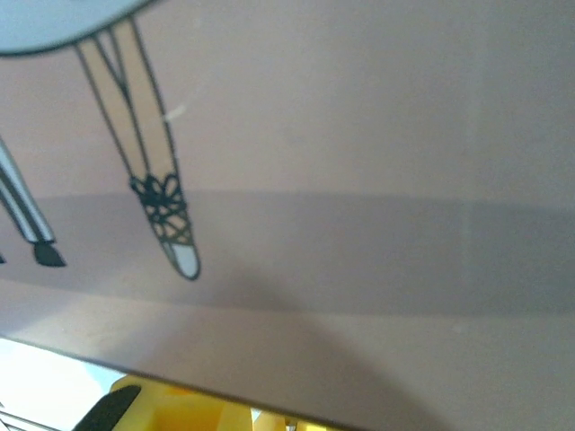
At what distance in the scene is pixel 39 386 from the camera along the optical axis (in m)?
0.366

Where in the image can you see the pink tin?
(359, 108)
